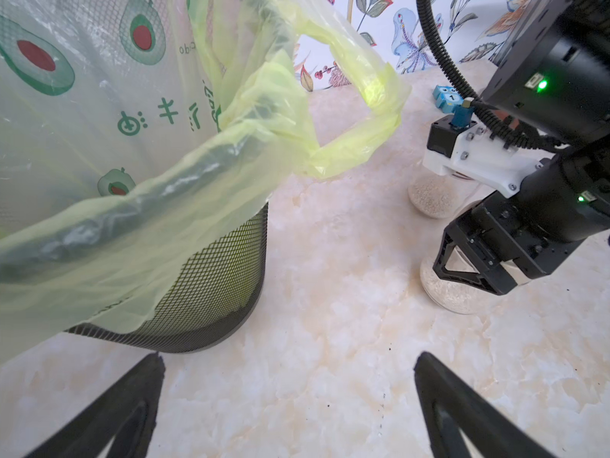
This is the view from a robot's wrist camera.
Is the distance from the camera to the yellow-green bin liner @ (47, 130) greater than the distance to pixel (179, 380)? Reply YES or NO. NO
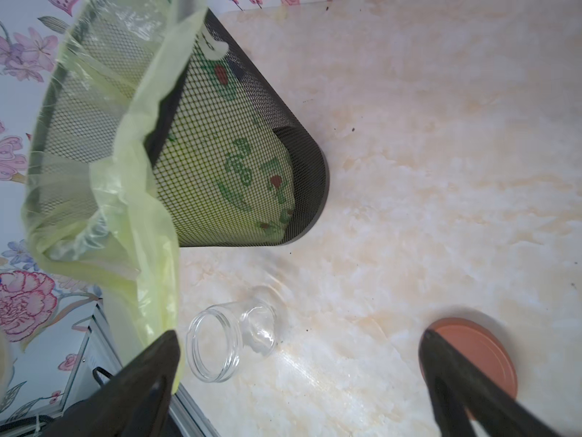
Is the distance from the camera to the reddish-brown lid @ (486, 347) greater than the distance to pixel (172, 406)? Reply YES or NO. NO
